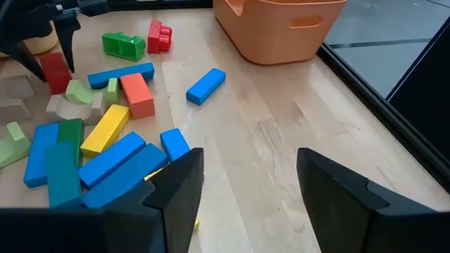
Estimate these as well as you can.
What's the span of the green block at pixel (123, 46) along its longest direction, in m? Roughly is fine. 0.07 meters
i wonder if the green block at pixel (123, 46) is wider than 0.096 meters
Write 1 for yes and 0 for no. 0
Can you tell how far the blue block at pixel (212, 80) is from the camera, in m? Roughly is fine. 0.39 meters
